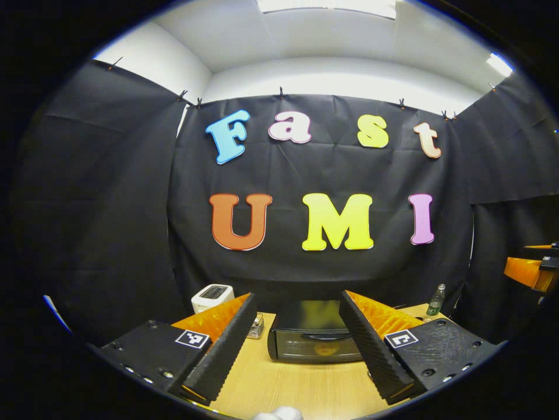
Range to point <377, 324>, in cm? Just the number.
7.7
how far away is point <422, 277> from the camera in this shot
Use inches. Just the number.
27.0
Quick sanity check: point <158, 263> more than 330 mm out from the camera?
yes
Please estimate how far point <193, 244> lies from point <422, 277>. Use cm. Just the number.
116.9
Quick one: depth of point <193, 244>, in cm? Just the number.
82.2
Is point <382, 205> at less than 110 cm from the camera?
yes
